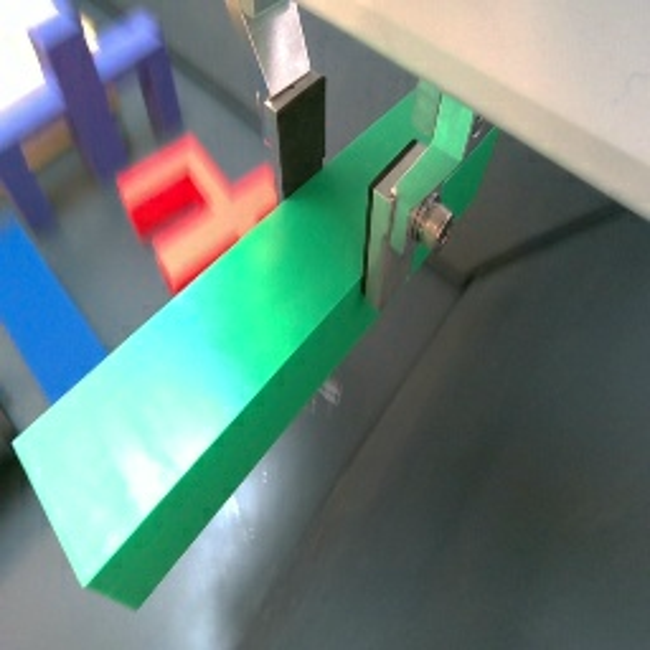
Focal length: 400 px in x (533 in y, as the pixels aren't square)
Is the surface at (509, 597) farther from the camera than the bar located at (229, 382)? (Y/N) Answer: Y
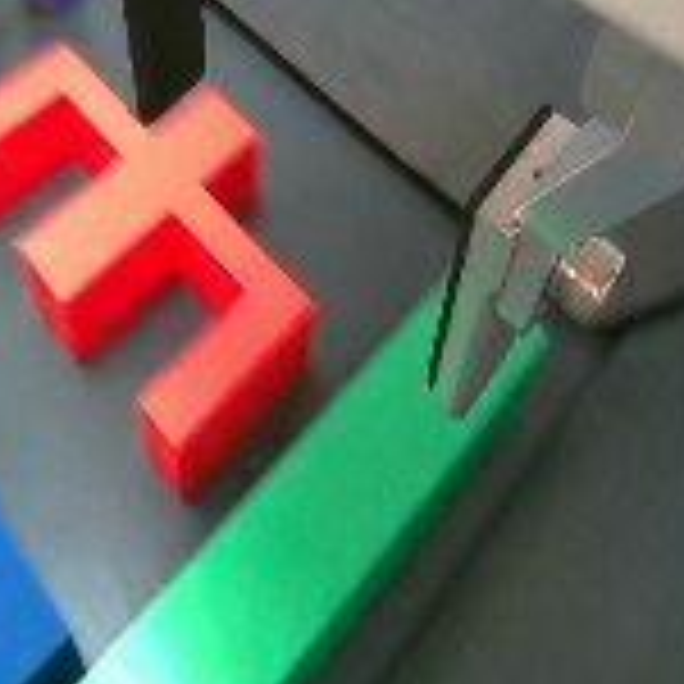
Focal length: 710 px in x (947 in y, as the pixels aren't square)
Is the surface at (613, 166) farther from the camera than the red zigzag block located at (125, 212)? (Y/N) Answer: N
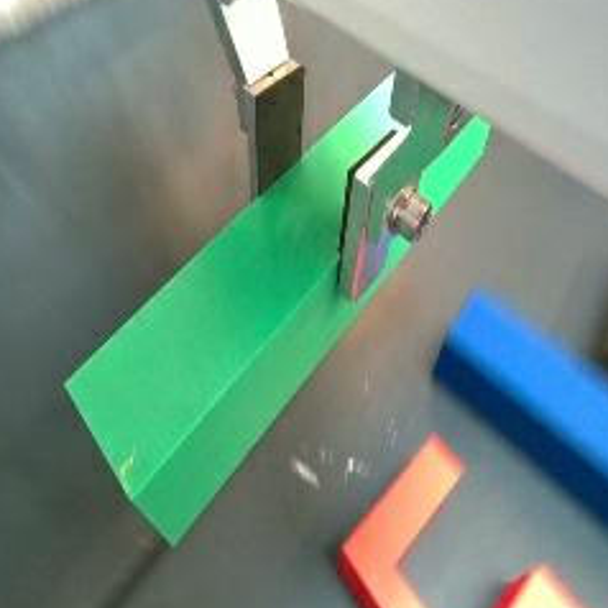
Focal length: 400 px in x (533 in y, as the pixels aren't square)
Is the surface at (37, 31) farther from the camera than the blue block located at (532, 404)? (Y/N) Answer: N
